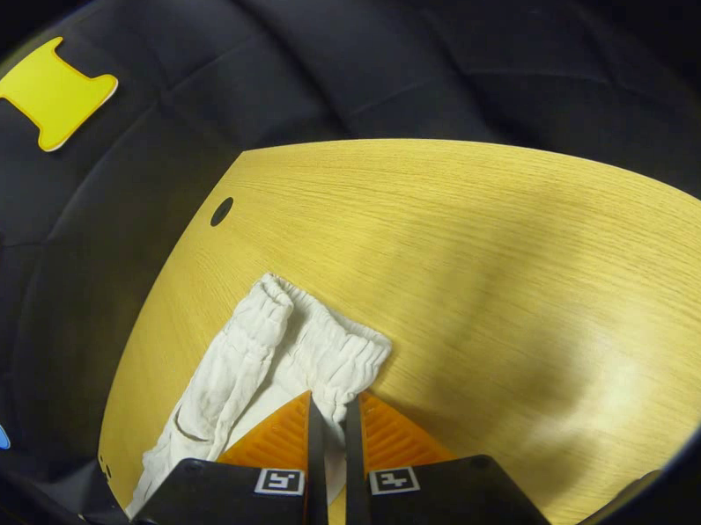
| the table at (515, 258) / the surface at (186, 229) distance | 55 cm. |
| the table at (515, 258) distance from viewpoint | 13 cm. |
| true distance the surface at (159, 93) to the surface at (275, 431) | 58 cm. |
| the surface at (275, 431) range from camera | 9 cm. |
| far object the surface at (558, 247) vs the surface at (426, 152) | The surface at (426, 152). |
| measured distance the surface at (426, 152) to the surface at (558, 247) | 14 cm. |
